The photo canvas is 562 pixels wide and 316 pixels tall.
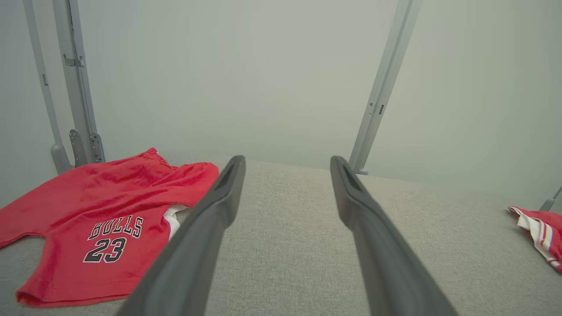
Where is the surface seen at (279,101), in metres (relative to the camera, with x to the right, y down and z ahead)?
(0.000, -0.172, 0.750)

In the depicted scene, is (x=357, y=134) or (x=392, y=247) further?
(x=357, y=134)

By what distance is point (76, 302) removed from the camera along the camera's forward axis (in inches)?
7.66

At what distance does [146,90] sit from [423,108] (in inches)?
38.67

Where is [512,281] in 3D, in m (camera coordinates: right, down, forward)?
(0.338, 0.192, 0.285)

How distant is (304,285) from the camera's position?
0.244 m

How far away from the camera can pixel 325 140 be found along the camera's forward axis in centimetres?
80.9

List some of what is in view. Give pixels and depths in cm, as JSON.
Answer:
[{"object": "frame posts", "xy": [381, 96], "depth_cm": 74.9}]

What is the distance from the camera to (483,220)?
418mm

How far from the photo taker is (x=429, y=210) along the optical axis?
419mm

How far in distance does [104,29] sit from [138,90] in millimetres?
203

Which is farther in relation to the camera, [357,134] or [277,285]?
[357,134]

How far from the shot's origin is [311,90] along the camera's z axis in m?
0.735

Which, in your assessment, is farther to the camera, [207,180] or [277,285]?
[207,180]

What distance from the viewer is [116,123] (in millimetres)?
775

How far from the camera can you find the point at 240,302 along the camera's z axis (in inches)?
8.67

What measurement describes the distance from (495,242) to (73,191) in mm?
727

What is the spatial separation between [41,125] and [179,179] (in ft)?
1.946
